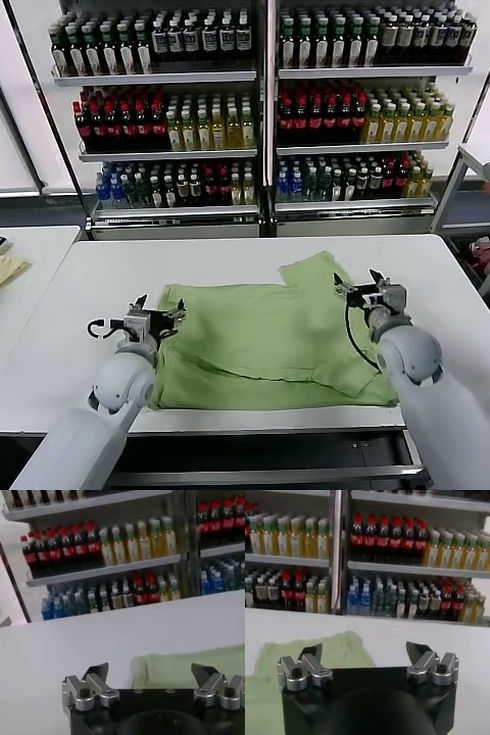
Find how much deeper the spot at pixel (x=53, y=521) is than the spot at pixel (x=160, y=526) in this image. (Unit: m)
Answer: 0.23 meters
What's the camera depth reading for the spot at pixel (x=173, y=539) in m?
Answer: 1.20 meters
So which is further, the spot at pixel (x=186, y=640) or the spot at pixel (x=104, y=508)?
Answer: the spot at pixel (x=104, y=508)
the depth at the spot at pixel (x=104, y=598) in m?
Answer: 1.34 meters
